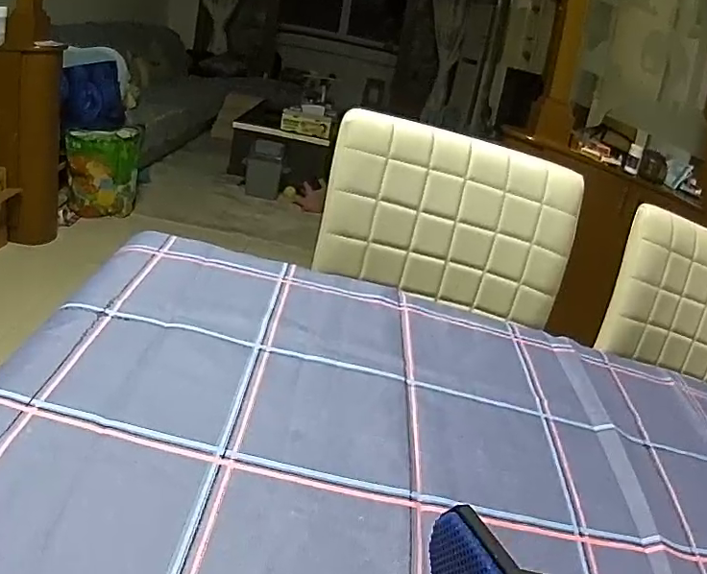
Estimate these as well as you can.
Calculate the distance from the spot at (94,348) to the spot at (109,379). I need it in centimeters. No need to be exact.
5 centimeters.
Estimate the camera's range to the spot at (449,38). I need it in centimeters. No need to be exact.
550 centimeters.
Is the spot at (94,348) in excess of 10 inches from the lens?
Yes.
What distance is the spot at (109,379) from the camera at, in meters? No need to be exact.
0.46 meters.
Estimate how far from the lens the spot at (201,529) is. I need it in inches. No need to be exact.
14 inches.
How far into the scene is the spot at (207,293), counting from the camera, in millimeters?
637 millimeters.
